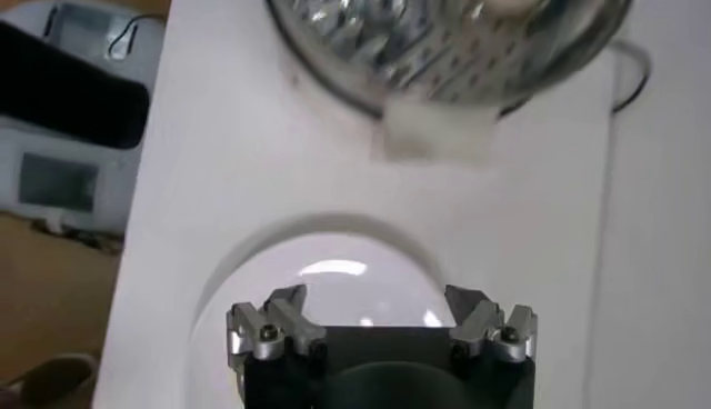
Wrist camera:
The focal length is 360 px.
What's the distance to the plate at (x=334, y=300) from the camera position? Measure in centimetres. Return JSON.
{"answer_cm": 43.5}

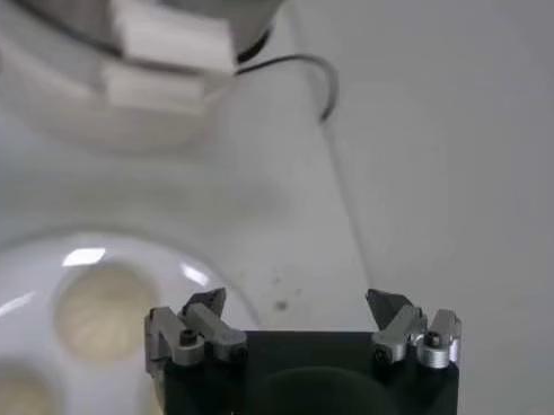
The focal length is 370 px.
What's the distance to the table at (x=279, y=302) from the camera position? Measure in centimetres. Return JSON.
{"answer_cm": 41.6}

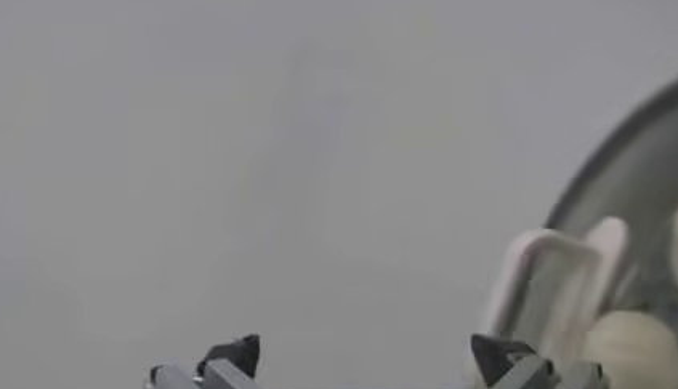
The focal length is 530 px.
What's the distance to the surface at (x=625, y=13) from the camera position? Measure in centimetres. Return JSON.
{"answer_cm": 60.6}

